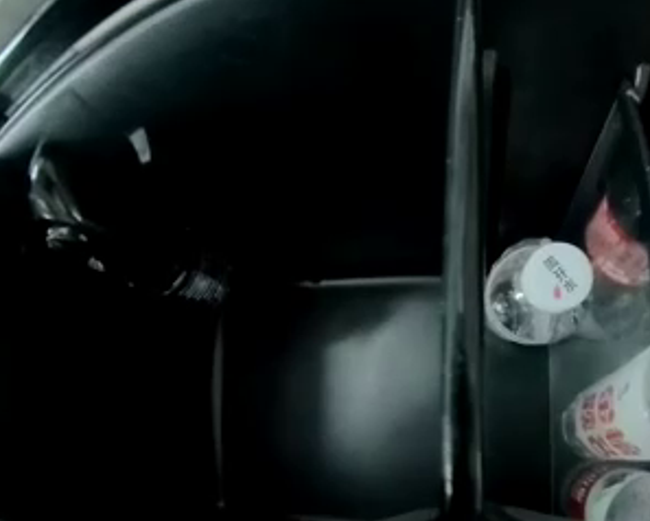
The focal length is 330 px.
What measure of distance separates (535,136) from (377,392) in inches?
11.99

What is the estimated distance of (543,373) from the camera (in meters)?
0.266

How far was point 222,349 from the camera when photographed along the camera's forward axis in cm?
47.7

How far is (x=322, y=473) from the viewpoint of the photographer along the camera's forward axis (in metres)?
0.358

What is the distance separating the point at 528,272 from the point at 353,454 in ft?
1.048

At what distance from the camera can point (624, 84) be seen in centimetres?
11.3

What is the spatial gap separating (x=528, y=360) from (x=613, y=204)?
19.8cm

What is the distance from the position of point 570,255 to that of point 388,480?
0.326 m

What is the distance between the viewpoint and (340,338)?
15.95 inches

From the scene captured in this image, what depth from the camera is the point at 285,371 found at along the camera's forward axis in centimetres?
42.3

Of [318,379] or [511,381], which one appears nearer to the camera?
[511,381]

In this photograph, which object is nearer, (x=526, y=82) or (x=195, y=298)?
(x=526, y=82)

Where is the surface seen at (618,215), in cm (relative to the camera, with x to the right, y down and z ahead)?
(15.1, -3.4, 13.6)

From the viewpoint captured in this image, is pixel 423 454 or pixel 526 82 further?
pixel 423 454

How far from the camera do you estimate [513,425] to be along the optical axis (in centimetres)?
26.1

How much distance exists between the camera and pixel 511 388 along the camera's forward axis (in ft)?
0.904

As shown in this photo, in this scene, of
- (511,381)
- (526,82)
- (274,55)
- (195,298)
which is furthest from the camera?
(195,298)

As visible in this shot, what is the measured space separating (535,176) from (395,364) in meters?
0.254

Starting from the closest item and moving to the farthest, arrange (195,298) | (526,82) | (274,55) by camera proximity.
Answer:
1. (526,82)
2. (274,55)
3. (195,298)

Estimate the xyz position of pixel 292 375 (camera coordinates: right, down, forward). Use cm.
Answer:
(-4.6, 13.9, 41.7)

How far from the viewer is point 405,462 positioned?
318 millimetres

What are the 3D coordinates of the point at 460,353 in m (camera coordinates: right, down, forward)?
(0.039, 0.027, 0.090)

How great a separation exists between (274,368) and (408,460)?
0.203 meters
